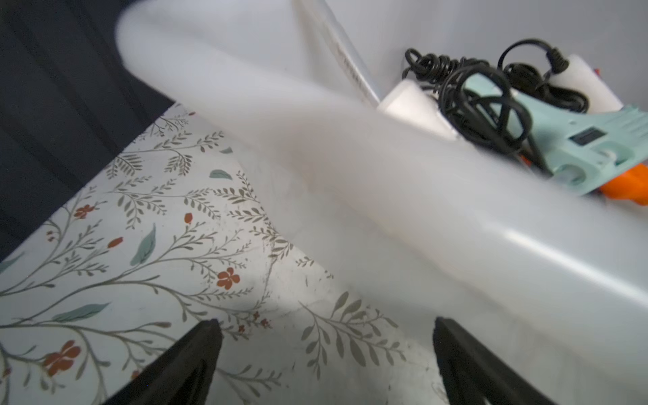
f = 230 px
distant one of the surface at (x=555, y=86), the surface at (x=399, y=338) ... the surface at (x=555, y=86)
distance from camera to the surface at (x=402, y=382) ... 12.4 centimeters
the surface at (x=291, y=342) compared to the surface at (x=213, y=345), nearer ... the surface at (x=213, y=345)
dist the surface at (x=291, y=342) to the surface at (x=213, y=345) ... 5.4 centimeters
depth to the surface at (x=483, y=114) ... 13.5 centimeters
